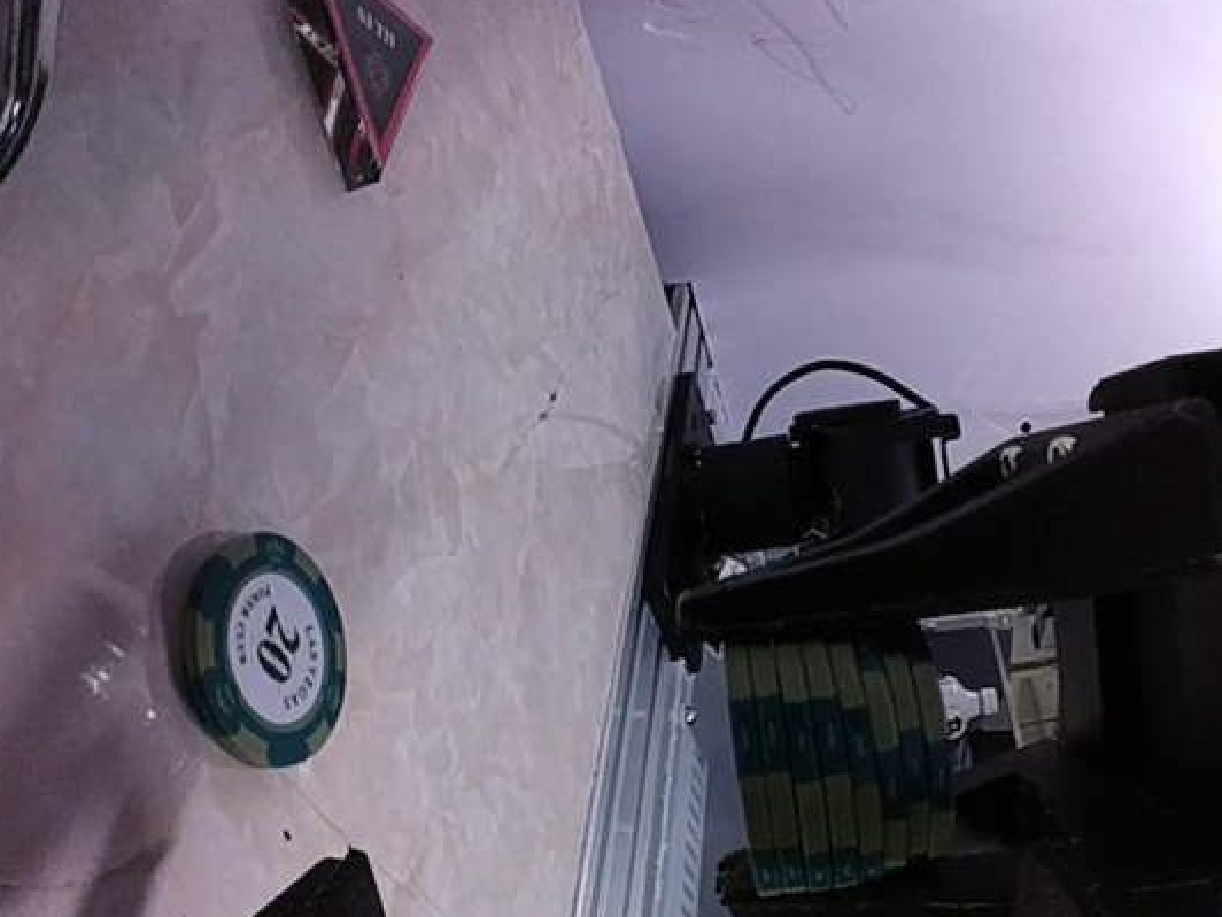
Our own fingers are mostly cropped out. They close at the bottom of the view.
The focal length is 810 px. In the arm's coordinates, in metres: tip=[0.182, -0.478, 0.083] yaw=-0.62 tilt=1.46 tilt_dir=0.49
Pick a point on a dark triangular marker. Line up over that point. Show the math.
Dark triangular marker: pixel (384, 47)
Spot straight below the gripper: (244, 890)
Error right in the picture: about -0.055 m, ignoring height (the point only appears right of the landing spot because of the viewpoint)
Error up in the picture: about 0.182 m
Picture right, in the arm's axes = (cos(yaw), sin(yaw)) = (cos(-0.62), sin(-0.62)) = (0.814, -0.581)
Picture up, in the arm's axes = (-sin(yaw), cos(yaw)) = (0.581, 0.814)
Move = error right * picture right + error up * picture up = -0.055 * (0.814, -0.581) + 0.182 * (0.581, 0.814) = (0.061, 0.180) m
Target = tip + move = (0.182, -0.478) + (0.061, 0.180) = (0.243, -0.298) m
Distance to move = sqrt(0.061^2 + 0.180^2) = 0.190 m
Lined up to begin with (within 0.02 m)? 0.190 >= 0.02, so no
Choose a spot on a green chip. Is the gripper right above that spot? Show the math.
Green chip: pixel (260, 660)
Spot straight below the gripper: (244, 890)
Error right in the picture: about -0.014 m
Error up in the picture: about 0.035 m
Picture right, in the arm's axes = (cos(yaw), sin(yaw)) = (cos(-0.62), sin(-0.62)) = (0.814, -0.581)
Picture up, in the arm's axes = (-sin(yaw), cos(yaw)) = (0.581, 0.814)
Move = error right * picture right + error up * picture up = -0.014 * (0.814, -0.581) + 0.035 * (0.581, 0.814) = (0.009, 0.037) m
Target = tip + move = (0.182, -0.478) + (0.009, 0.037) = (0.191, -0.441) m
Distance to move = sqrt(0.009^2 + 0.037^2) = 0.038 m
Lined up (within 0.02 m)? 0.038 >= 0.02, so no
